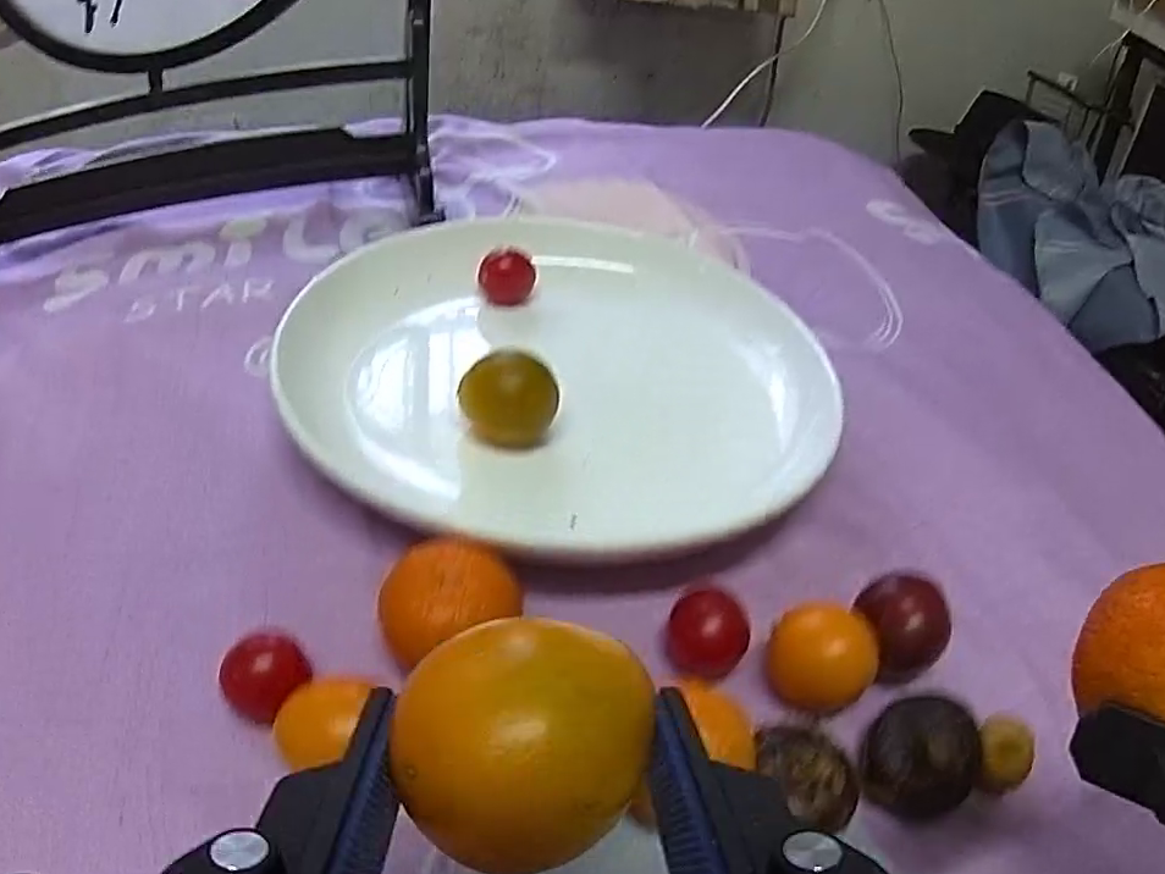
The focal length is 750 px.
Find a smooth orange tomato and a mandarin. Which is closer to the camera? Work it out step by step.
Smooth orange tomato: at (523, 742), depth: about 9.5 cm
Mandarin: at (450, 596), depth: about 22.6 cm
Compare the depths: 9.5 < 22.6
Closer to the camera: smooth orange tomato
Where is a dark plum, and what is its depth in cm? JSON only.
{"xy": [904, 623], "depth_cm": 23.6}
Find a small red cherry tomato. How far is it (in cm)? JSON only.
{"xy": [507, 275], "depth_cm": 37.9}
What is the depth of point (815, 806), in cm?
20.0
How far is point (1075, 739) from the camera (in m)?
0.12
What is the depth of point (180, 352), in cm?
35.2
